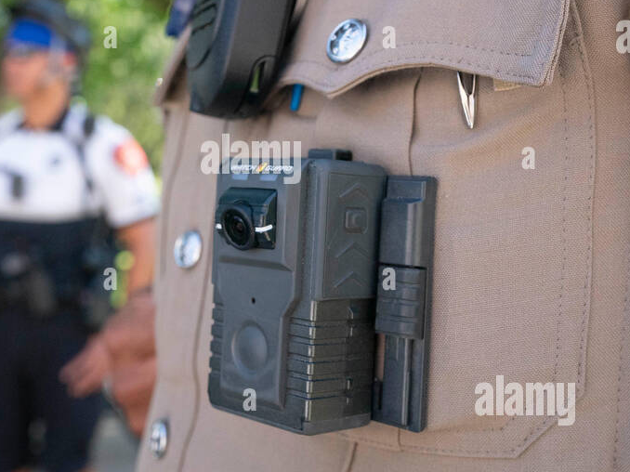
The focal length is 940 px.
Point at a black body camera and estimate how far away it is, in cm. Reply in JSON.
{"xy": [320, 293], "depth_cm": 26.6}
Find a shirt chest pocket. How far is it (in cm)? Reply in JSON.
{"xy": [479, 167], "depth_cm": 27.0}
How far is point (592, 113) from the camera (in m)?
0.264
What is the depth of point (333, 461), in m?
0.301
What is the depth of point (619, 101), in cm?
26.5
